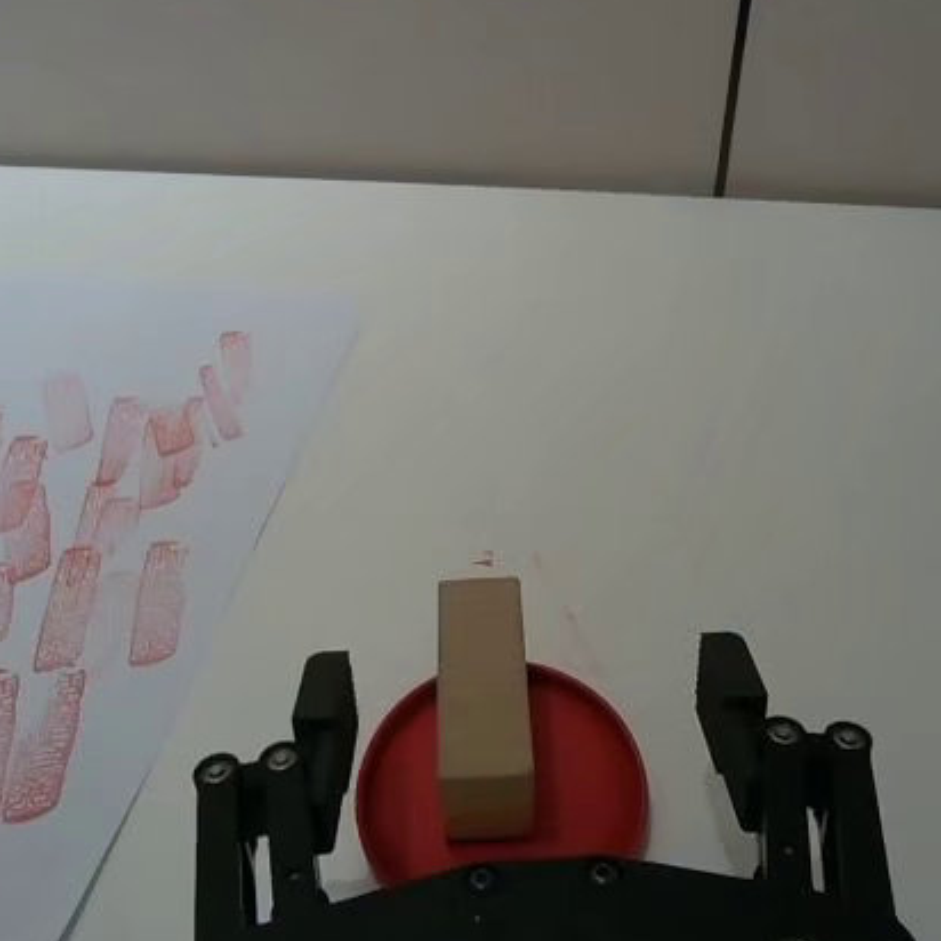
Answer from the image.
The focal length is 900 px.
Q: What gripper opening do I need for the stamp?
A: 1.7 cm.
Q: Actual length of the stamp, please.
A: 5.4 cm.
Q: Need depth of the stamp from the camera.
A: 17.6 cm.
